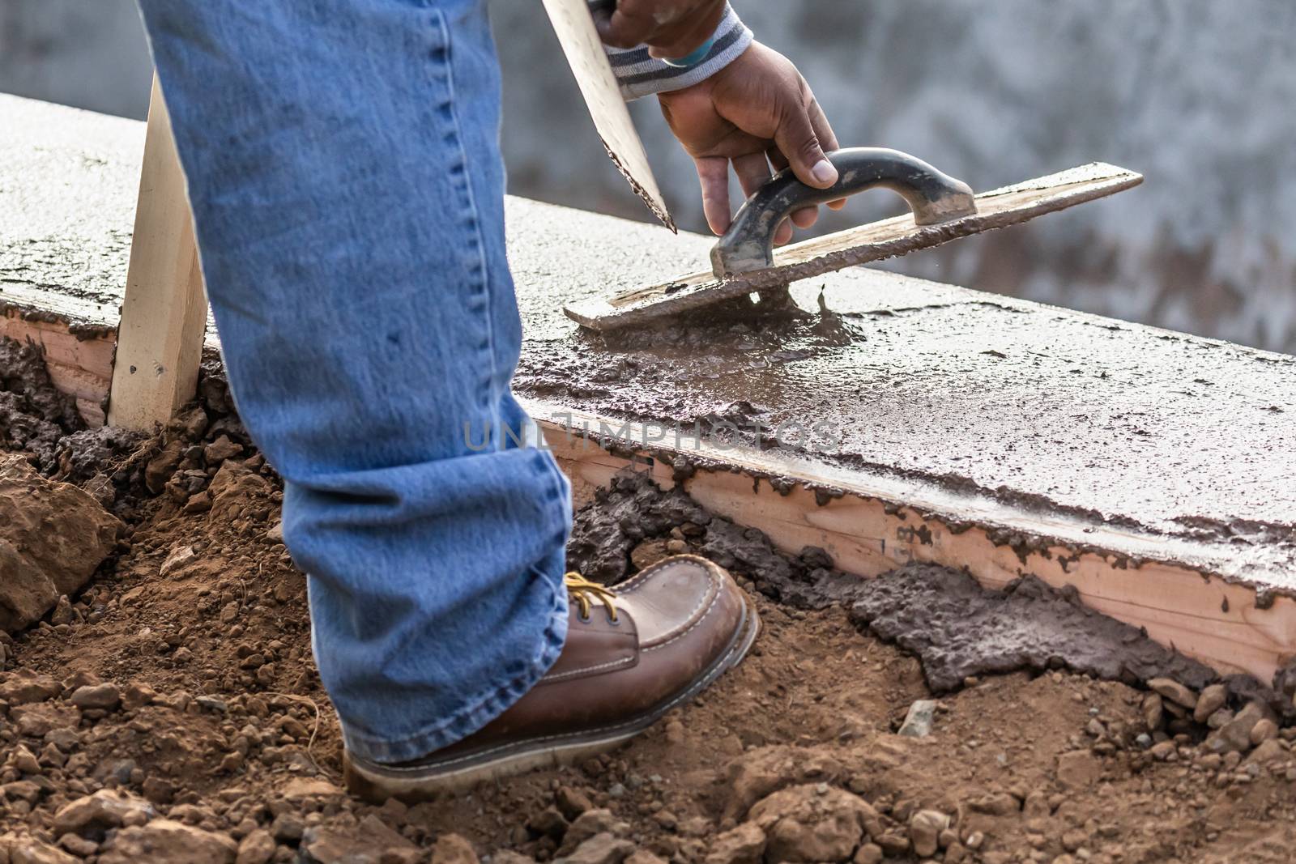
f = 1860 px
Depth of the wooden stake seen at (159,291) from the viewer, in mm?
1444 millimetres from the camera.
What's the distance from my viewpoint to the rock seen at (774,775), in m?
About 1.092 metres from the camera.
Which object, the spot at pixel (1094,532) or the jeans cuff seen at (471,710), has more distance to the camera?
It would be the spot at pixel (1094,532).
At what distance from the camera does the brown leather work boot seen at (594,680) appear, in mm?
That's 1110 millimetres.
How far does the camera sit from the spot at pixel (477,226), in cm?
The depth is 100.4 centimetres.
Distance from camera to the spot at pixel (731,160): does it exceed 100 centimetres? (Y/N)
Y.
